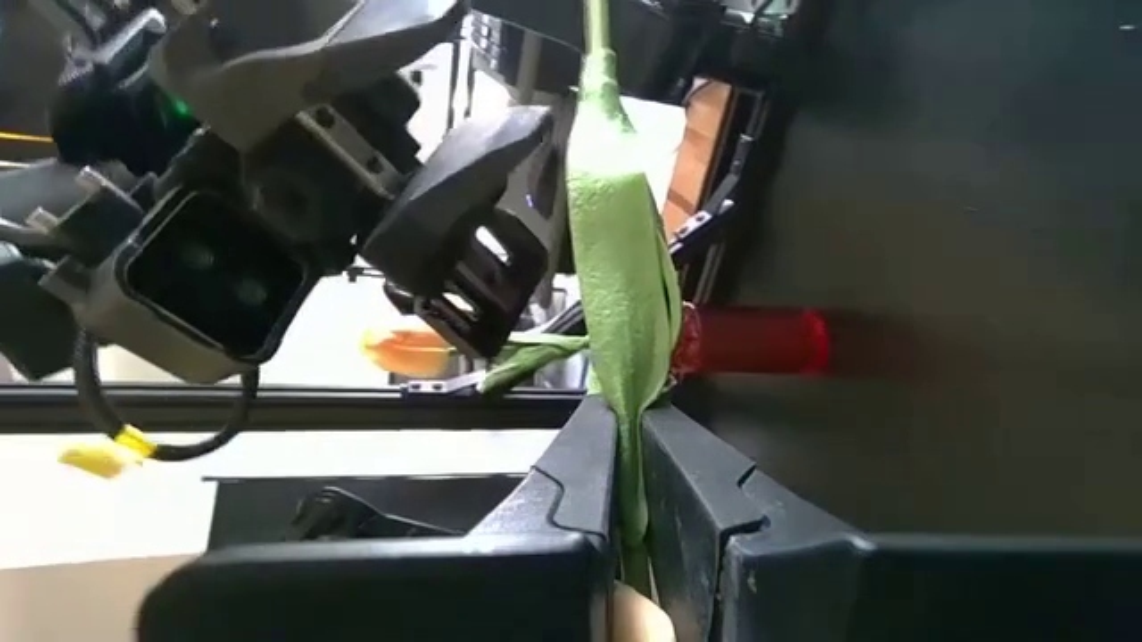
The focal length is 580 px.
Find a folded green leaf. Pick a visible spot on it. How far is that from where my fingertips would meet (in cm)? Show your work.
Where the fingertips would meet: pixel (637, 420), depth: about 10.9 cm
Folded green leaf: pixel (621, 305), depth: about 10.5 cm
Ahead = object depth - fingertip depth = 10.5 - 10.9 = -0.4 cm
Right of the fingertips: about -0.3 cm
Down from the fingertips: about -2.1 cm
Total distance = sqrt(ahead^2 + right^2 + down^2) = sqrt((-0.4)^2 + (-0.3)^2 + (-2.1)^2) = 2.2 cm
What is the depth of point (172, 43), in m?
0.139
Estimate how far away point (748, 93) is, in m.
0.506
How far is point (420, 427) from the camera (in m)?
0.553
